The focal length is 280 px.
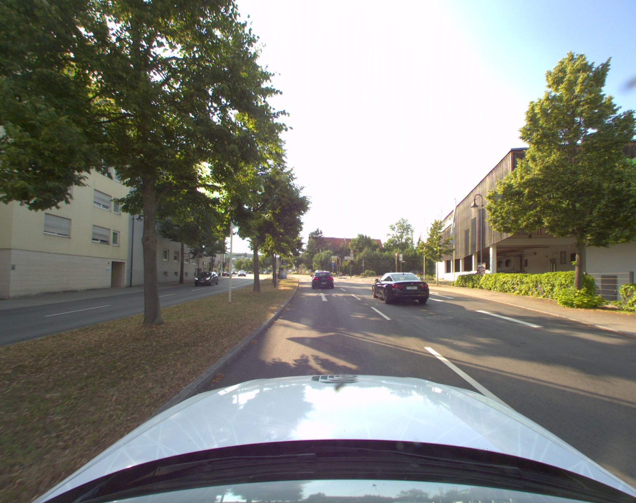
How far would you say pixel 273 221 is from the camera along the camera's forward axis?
19067mm

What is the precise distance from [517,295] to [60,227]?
27522 millimetres

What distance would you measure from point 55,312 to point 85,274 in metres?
10.9

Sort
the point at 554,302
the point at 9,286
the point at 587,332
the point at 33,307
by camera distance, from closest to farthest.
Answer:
1. the point at 587,332
2. the point at 554,302
3. the point at 33,307
4. the point at 9,286

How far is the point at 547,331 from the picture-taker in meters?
6.49

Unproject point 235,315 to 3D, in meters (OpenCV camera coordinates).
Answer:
(-2.56, 1.98, 8.86)

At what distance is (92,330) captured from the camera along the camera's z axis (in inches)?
271

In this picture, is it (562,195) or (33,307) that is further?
(33,307)

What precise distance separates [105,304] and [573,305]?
20.3 meters

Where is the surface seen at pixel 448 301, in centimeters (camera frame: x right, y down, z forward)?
(612, 231, 1279)

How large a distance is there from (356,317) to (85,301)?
52.4ft

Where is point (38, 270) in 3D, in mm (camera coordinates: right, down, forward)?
(-16221, 1126, 17183)

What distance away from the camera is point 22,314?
36.7 feet

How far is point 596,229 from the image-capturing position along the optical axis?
902 cm

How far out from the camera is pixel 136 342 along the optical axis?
216 inches

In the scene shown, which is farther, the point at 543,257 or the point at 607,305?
the point at 543,257

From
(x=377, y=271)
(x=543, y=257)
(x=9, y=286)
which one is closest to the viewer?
(x=9, y=286)

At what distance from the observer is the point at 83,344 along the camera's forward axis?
5.41 metres

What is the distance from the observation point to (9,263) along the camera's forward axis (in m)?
15.7

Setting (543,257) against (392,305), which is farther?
(543,257)

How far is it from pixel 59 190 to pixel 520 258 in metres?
35.1

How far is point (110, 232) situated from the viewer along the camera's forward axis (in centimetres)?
2349

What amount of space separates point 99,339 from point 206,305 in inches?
222
